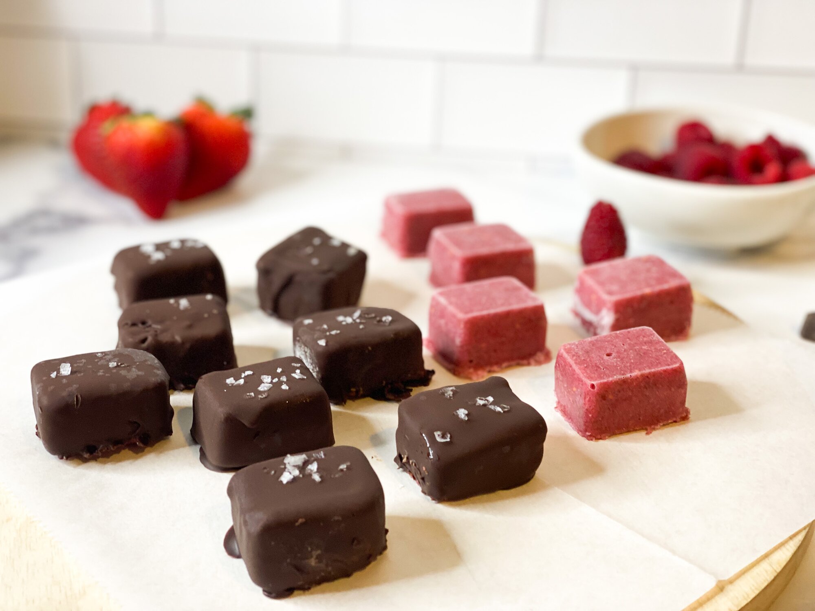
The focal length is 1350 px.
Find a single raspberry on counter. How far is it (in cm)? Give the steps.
Location: (602, 234)
Edge pixels: (599, 260), (607, 203)
Span in pixels = sqrt((607 - 599)**2 + (260 - 203)**2) = 58 px
Physical span ~ 2.2 cm
Distance = focal length * physical span / span in pixels = 1350 * 2.2 / 58 = 51.2 cm
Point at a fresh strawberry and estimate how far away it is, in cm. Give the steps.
Location: (146, 159)
Edge pixels: (130, 115), (163, 213)
Span in pixels = sqrt((163 - 130)**2 + (213 - 115)**2) = 103 px
Physical span ~ 4.3 cm
Distance = focal length * physical span / span in pixels = 1350 * 4.3 / 103 = 56.4 cm
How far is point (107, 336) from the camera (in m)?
0.47
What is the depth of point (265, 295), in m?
0.49
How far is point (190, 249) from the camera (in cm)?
48.9
